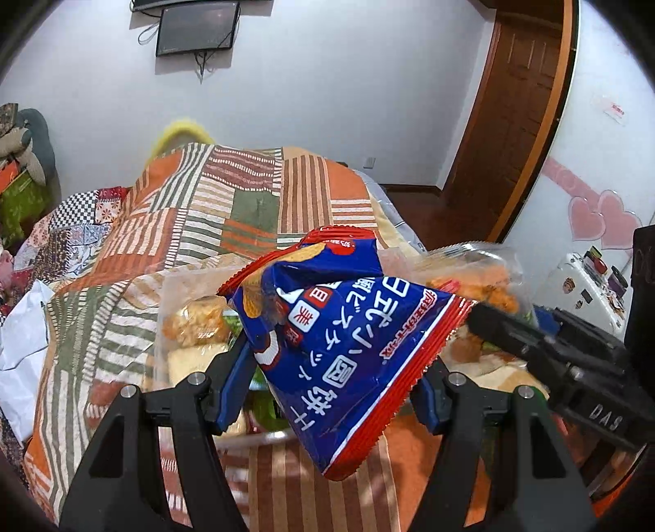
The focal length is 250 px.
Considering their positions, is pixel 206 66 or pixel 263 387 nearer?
pixel 263 387

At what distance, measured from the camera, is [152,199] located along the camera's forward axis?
1.409 ft

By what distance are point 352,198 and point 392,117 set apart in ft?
4.409

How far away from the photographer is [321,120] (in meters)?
1.382

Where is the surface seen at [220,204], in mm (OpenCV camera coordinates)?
(-217, -121, 463)

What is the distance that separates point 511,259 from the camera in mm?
130

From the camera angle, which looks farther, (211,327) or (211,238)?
(211,238)

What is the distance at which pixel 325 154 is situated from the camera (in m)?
1.574

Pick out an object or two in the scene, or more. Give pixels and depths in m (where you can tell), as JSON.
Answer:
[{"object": "blue snack bag", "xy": [348, 340], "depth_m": 0.075}, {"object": "clear bin", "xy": [180, 287]}]

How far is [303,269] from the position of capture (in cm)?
8.7

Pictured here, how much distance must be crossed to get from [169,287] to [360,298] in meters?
0.196

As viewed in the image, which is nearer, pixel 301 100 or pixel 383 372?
pixel 383 372

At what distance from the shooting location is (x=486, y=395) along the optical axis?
0.214 feet

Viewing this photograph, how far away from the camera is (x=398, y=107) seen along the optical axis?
58.57 inches

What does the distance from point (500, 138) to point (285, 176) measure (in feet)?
5.991

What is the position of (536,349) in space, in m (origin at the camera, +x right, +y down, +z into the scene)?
(0.096, 0.039, 0.081)

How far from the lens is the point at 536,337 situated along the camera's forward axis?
3.38 inches
